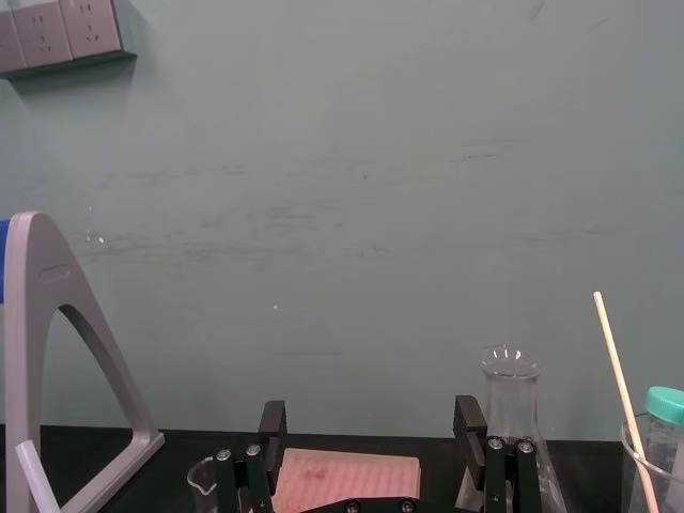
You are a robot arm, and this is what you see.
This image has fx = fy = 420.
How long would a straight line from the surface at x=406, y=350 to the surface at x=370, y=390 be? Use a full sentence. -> The straight-line distance between the surface at x=406, y=350 and the surface at x=370, y=390 is 10.2 cm.
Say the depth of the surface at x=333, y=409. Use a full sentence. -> The range from the camera to the surface at x=333, y=409 is 75.3 cm.
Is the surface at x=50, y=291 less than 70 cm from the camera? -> Yes
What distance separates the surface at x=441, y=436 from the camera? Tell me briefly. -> The surface at x=441, y=436 is at a depth of 72.3 cm.
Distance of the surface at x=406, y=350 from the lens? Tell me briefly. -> The depth of the surface at x=406, y=350 is 69.9 cm.
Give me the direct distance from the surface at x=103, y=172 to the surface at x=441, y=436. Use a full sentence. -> The vector from the surface at x=103, y=172 to the surface at x=441, y=436 has a length of 74.6 cm.
